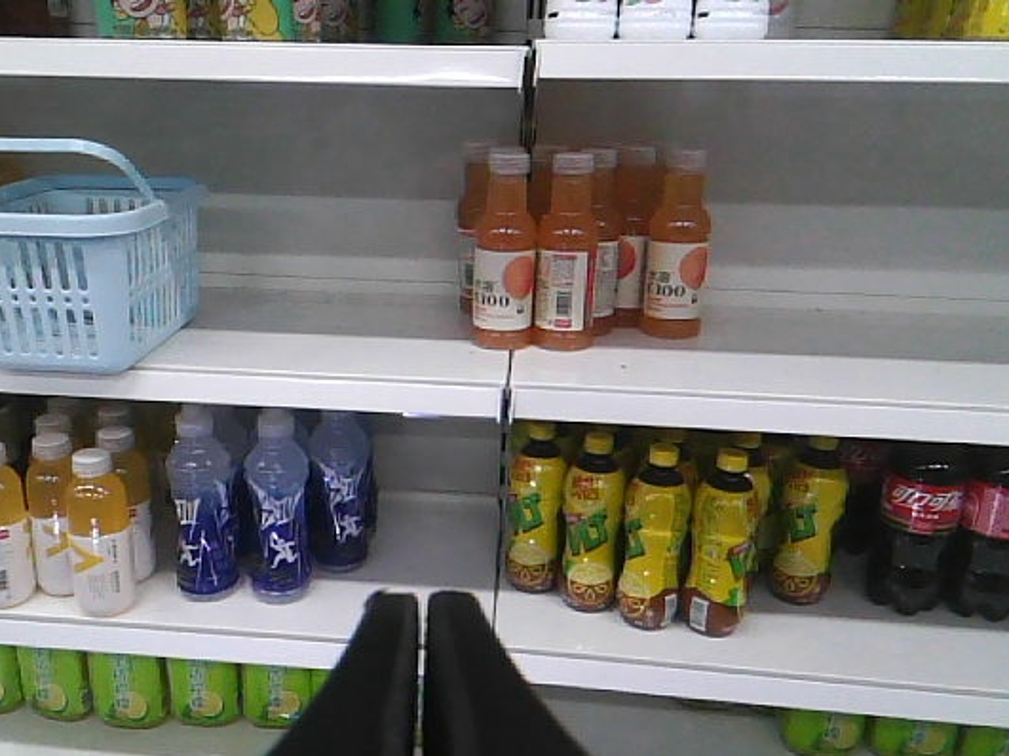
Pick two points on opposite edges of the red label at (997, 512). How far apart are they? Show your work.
Actual size: about 4.8 cm
Endpoints: (993, 536), (1002, 489)
Apparent size = sqrt((1002 - 993)^2 + (536 - 489)^2) = 48 px
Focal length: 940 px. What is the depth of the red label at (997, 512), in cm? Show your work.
Distance from the camera = focal length * actual size / apparent size = 940 * 4.8 / 48 = 94.0 cm
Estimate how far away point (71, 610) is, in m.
1.057
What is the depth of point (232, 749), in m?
1.226
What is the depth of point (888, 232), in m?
1.009
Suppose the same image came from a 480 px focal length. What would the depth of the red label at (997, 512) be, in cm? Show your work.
Distance from the camera = focal length * actual size / apparent size = 480 * 4.8 / 48 = 48.0 cm
